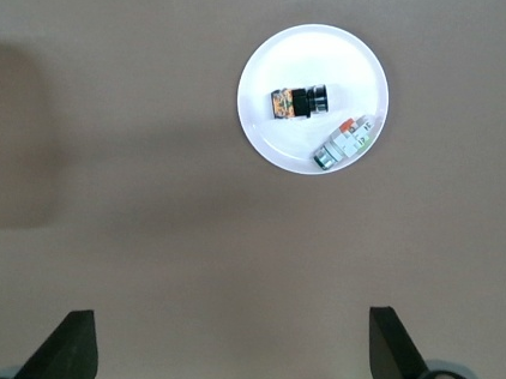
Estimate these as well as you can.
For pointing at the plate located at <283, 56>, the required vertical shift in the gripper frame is up.
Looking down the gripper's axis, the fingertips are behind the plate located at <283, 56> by 424 mm.
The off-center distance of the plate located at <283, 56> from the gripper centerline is 40 mm right.
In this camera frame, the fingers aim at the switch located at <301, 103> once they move up.
